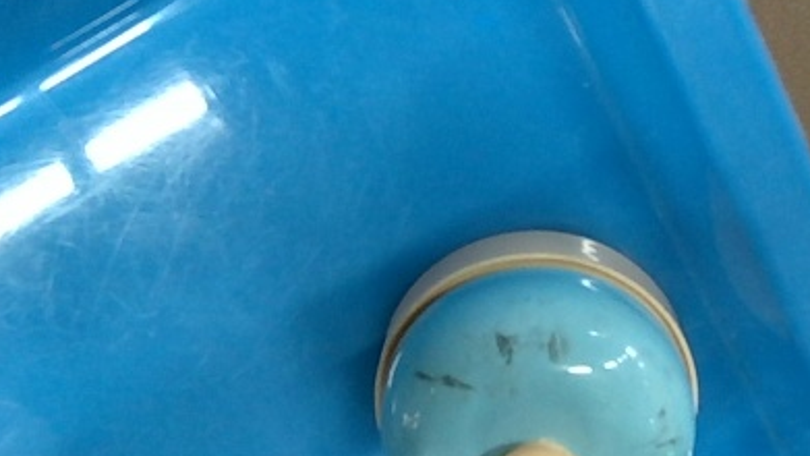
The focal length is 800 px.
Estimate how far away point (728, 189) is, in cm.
13.1
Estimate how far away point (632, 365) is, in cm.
13.7
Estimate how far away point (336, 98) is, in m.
0.16
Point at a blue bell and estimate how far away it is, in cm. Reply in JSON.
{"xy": [535, 413], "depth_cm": 13.3}
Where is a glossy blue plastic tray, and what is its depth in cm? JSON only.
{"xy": [746, 185], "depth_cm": 13.0}
